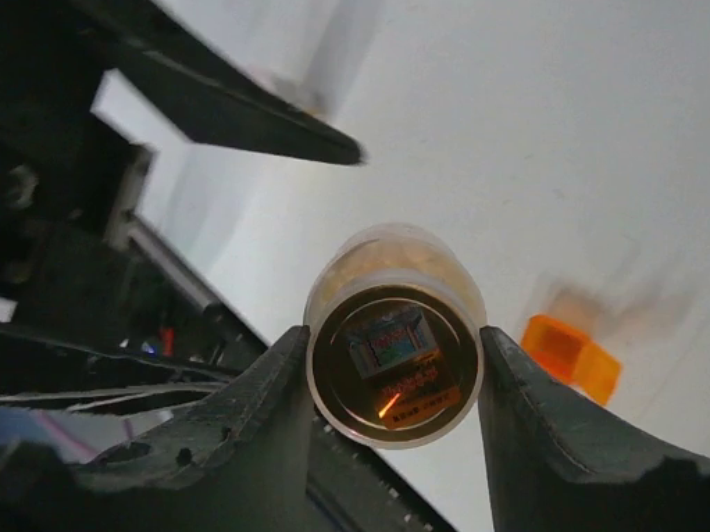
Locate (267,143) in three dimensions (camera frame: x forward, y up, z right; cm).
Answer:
(23.1, 4.7, -3.3)

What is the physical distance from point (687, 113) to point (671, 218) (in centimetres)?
6.6

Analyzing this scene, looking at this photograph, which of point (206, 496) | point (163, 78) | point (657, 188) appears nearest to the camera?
point (206, 496)

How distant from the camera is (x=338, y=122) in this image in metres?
0.504

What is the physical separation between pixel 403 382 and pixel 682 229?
11.61 inches

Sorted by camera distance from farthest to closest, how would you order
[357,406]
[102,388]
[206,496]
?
[102,388], [357,406], [206,496]

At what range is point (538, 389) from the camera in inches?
3.80

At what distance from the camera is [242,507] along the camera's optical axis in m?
0.079

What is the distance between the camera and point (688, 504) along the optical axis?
0.145ft

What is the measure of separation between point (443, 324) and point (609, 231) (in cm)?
28.8

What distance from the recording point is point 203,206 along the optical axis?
23.35 inches

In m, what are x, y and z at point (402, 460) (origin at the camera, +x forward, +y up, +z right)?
(0.459, -0.150, 0.037)

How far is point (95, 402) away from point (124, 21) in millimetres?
119

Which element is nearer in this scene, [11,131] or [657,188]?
[11,131]

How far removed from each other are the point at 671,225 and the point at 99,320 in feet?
1.052

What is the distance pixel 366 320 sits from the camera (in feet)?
0.436

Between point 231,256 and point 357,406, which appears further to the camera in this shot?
point 231,256

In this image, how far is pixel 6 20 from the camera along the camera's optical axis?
174 millimetres

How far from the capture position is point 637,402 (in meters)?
0.365

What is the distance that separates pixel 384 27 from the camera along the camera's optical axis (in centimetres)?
48.0

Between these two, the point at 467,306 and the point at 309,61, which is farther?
the point at 309,61

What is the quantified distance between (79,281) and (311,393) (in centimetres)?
11.7

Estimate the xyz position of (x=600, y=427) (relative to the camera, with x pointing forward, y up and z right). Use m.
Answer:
(0.080, -0.022, 0.034)
